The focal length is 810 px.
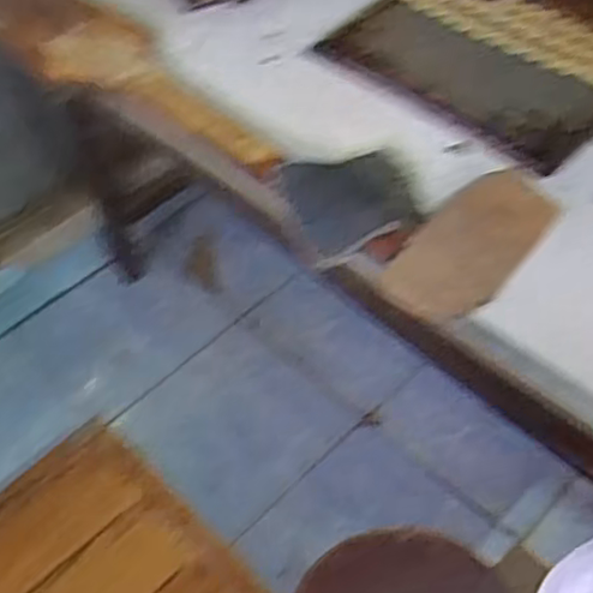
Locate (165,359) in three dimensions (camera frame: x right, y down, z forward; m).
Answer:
(-0.324, 0.156, 2.014)

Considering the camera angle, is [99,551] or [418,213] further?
[99,551]

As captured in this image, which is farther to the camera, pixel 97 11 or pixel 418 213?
pixel 97 11

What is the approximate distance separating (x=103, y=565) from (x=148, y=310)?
748mm

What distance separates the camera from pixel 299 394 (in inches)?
71.47

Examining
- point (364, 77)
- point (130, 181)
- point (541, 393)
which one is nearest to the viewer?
point (541, 393)

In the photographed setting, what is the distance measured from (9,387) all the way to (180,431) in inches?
19.34

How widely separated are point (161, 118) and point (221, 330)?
2.974ft

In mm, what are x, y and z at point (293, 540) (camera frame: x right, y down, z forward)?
(-6, 487, 1613)

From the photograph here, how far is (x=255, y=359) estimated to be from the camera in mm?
1893

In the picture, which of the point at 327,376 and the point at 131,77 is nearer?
the point at 131,77

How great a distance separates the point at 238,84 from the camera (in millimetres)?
1281

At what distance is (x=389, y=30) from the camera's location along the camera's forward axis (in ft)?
4.423

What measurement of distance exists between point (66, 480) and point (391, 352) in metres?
0.756

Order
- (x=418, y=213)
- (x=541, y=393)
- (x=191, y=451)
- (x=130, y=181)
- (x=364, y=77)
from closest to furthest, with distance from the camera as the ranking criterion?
(x=541, y=393) → (x=418, y=213) → (x=364, y=77) → (x=191, y=451) → (x=130, y=181)

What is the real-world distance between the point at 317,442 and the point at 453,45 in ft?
2.821

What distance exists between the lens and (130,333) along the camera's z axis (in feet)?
6.787

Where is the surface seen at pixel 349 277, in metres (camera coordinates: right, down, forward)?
(0.067, -0.023, 1.014)

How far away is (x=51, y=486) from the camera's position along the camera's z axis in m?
1.556

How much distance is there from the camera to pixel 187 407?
1.783m

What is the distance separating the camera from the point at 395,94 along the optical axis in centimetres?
125.1

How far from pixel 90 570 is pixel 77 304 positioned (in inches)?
28.25

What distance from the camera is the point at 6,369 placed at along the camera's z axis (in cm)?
194.3
